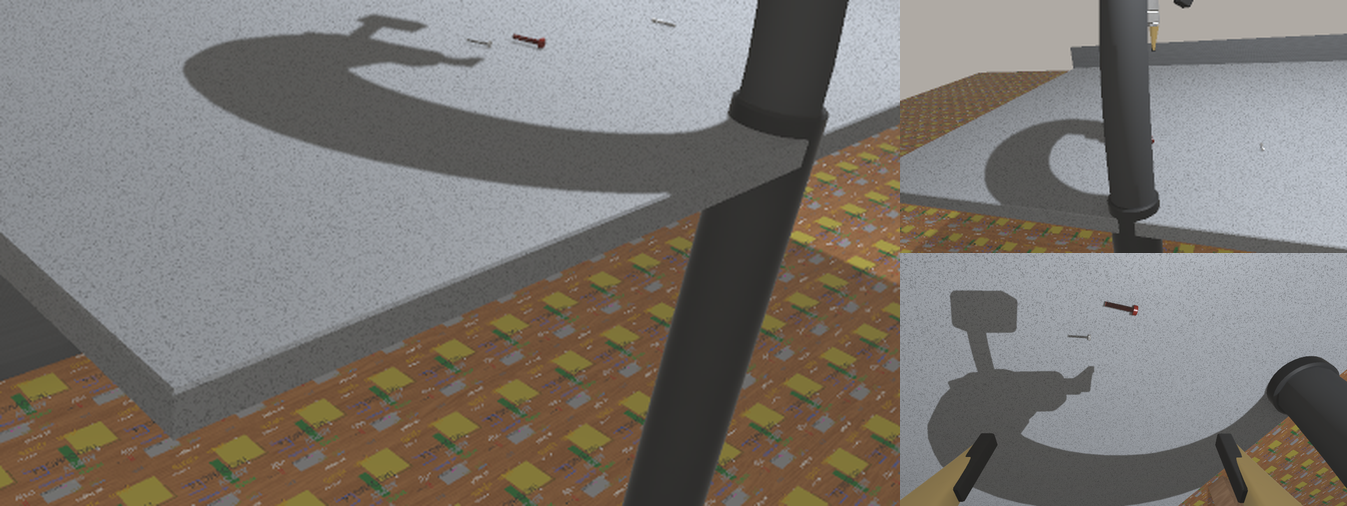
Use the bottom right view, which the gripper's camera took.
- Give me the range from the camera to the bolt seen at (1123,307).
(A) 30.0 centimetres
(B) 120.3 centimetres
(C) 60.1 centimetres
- A
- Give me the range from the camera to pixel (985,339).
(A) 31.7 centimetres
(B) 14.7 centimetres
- A
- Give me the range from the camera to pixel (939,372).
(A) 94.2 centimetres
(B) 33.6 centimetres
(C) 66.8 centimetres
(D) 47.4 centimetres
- B
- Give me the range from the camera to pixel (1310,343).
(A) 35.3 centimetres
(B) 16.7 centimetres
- A
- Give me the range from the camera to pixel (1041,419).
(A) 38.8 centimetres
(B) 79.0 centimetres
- A
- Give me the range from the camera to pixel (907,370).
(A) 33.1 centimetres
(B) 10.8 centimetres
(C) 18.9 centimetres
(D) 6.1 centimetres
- A
